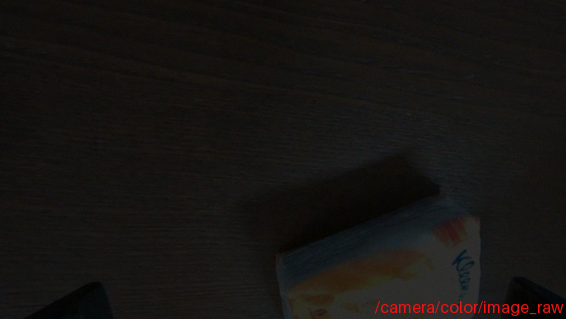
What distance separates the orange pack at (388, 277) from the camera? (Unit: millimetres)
135 mm.
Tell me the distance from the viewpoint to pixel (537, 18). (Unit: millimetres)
147 mm.
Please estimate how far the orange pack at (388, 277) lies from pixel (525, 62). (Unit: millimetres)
102 mm.
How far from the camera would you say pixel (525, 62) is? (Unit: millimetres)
152 mm.
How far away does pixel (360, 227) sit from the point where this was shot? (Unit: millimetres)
155 mm.
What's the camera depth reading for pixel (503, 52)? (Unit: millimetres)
149 mm.
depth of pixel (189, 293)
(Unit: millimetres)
152 mm.
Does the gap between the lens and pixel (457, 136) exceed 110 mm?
Yes.
